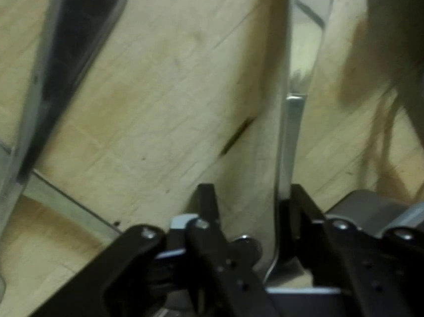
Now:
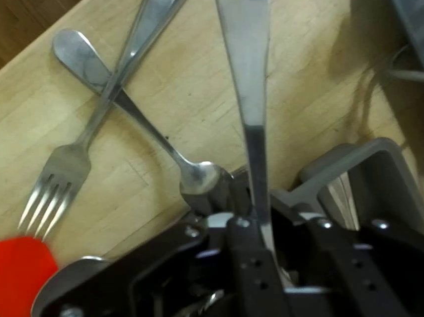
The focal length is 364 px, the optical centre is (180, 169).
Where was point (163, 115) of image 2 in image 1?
[107, 194]
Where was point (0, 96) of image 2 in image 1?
out of view
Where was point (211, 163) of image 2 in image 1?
hidden
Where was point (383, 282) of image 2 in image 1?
on the gripper
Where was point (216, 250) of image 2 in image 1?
on the gripper
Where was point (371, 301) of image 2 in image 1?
on the gripper
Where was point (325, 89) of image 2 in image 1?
[335, 123]
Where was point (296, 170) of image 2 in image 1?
hidden
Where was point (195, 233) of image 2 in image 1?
on the gripper
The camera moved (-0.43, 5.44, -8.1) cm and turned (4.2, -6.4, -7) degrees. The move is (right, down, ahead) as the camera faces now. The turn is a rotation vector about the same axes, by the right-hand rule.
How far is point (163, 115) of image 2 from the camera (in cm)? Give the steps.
Same point in image 1: (107, 194)
Lens distortion: small
With the camera's turn undone = (107, 194) rotated by (-4.2, 6.4, 7) degrees = (144, 214)
Parallax in y = 214 - 115 = 99 px
Pixels from centre = 214 - 169 = 45 px
Depth = (focal length * move down - pixels from centre * move ahead) / parallax = (364 * 5.44 - 45 * (-8.1)) / 99 = (1980.16 - (-364.5)) / 99 = 2344.66 / 99 = 23.7 cm
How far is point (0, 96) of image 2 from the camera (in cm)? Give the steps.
Same point in image 1: out of view, so can't triangulate
Depth ≈ 22.1 cm
